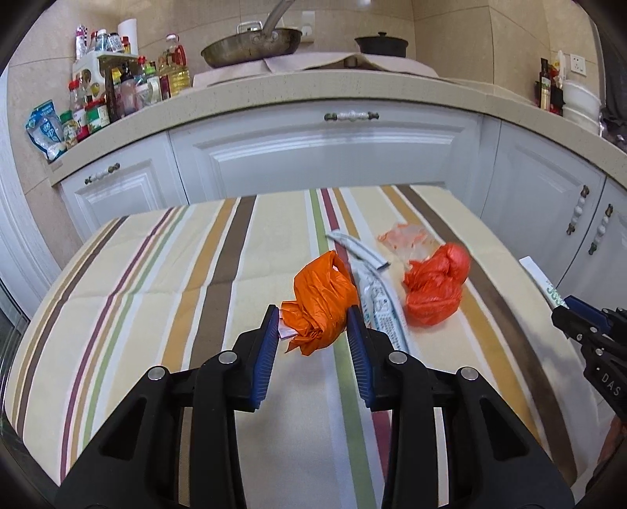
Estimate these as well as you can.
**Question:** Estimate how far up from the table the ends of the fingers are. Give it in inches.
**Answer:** 2.8

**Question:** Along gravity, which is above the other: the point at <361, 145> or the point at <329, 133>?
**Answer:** point at <329, 133>

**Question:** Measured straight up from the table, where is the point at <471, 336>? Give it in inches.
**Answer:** 0.0

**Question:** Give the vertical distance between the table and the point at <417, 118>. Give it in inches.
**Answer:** 4.4

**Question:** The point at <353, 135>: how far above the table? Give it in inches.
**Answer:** 2.7

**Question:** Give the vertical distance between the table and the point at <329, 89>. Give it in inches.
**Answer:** 7.0

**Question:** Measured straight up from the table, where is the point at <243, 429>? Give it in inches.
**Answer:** 0.0

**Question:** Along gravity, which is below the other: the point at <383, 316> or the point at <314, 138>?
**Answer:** point at <383, 316>

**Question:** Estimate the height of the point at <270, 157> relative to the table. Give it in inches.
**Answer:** 1.5

